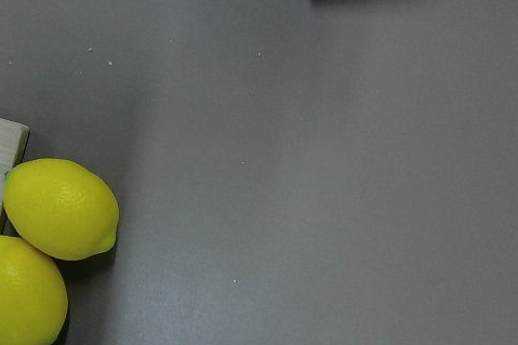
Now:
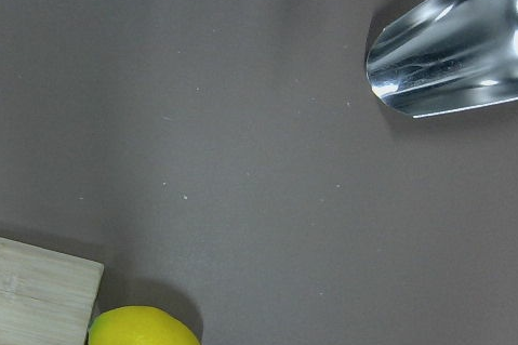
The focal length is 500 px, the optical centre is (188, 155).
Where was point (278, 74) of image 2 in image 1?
out of view
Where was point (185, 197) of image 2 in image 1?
[110, 62]
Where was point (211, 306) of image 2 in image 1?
[135, 174]
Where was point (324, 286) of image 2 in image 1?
[249, 155]
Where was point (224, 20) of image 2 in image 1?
out of view
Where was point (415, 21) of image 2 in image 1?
out of view
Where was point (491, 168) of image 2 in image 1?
[414, 37]
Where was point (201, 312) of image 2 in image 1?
[125, 179]
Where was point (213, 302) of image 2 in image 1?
[137, 169]
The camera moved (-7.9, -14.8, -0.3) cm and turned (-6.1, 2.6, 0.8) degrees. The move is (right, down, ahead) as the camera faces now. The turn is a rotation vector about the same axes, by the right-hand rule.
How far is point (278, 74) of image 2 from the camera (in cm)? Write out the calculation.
Match in image 1: out of view, so can't triangulate
Depth ≈ 38.1 cm
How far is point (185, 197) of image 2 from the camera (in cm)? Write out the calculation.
Match in image 1: (110, 62)
Lens distortion: small
Without the rotation = (110, 62) rotated by (6.1, -2.6, -0.8) degrees = (82, 6)
Disparity in y = 6 - 197 = -191 px
Pixels from centre = 6 - 155 = -149 px
Depth = (focal length · move down - pixels from centre · move ahead) / disparity = (500 · (-14.8) - (-149) · (-0.3)) / (-191) = (-7400 - 44.7) / (-191) = -7444.7 / (-191) = 39.0 cm
